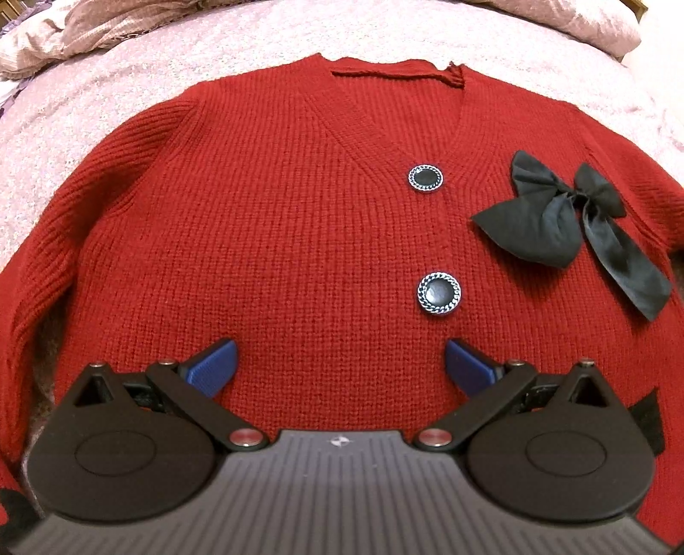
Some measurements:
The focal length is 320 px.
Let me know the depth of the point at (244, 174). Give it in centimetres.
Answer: 18.4
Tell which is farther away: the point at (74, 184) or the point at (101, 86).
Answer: point at (101, 86)
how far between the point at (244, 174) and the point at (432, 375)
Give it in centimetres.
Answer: 15.4
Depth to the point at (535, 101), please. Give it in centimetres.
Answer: 23.9
